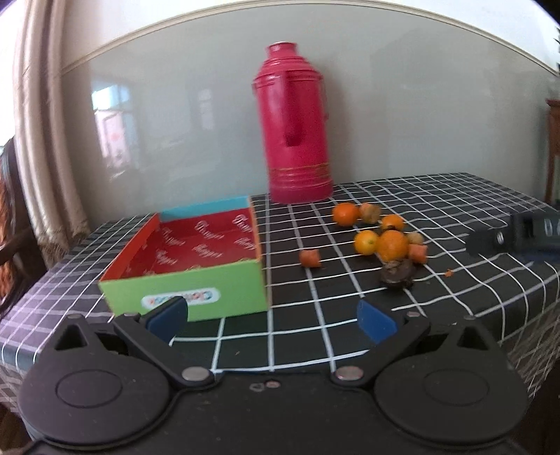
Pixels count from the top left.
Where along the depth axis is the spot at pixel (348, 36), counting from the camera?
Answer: approximately 52.5 cm
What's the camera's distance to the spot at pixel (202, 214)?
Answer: approximately 42.1 cm
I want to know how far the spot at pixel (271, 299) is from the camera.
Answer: approximately 26.5 cm
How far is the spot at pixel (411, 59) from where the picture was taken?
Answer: approximately 54.5 cm
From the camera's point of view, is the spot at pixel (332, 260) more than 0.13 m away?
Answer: yes
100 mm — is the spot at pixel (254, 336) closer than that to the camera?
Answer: no
